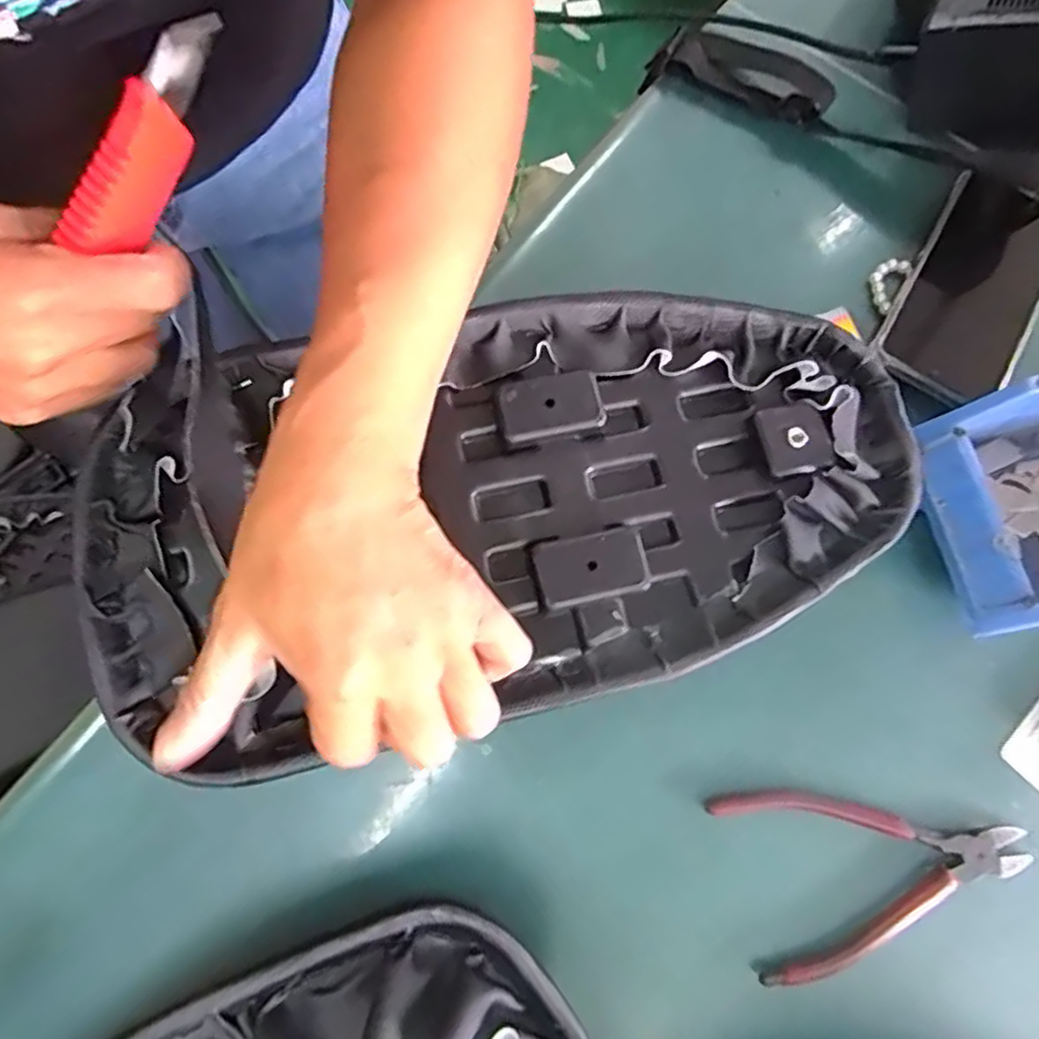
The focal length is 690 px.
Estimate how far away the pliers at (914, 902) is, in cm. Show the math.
Edges: (706, 800), (1032, 862)
Real size parallel to the image plane ~ 16.9 cm
Size in pixels = sqrt((1032 - 706)**2 + (862 - 800)**2) = 332 px
Distance = focal length * real size / size in pixels = 690 * 16.9 / 332 = 35.1 cm
